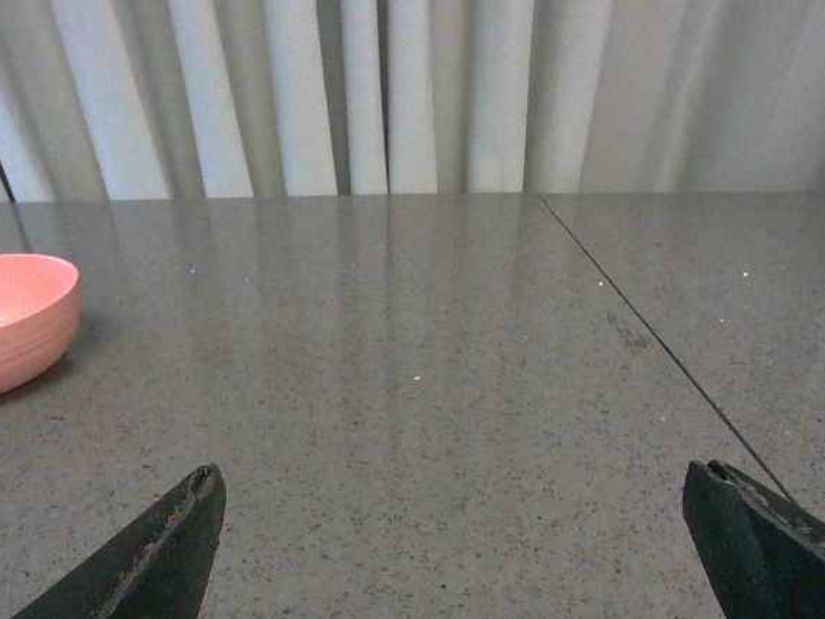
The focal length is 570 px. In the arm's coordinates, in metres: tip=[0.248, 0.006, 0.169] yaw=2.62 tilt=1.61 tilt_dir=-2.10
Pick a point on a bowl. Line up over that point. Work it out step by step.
Bowl: at (6, 307)
Going straight down, the gripper lands: below the picture
Gap right in the picture: about -0.280 m
Gap up in the picture: about 0.283 m
Picture right, in the arm's axes = (cos(yaw), sin(yaw)) = (cos(2.62), sin(2.62)) = (-0.867, 0.498)
Picture up, in the arm's axes = (-sin(yaw), cos(yaw)) = (-0.498, -0.867)
Move = gap right * picture right + gap up * picture up = -0.280 * (-0.867, 0.498) + 0.283 * (-0.498, -0.867) = (0.102, -0.385) m
New position = tip + move = (0.248, 0.006) + (0.102, -0.385) = (0.350, -0.379) m
Length of the move = sqrt(0.102^2 + (-0.385)^2) = 0.398 m
Lined up before the move (within 0.02 m)? 0.398 >= 0.02, so no
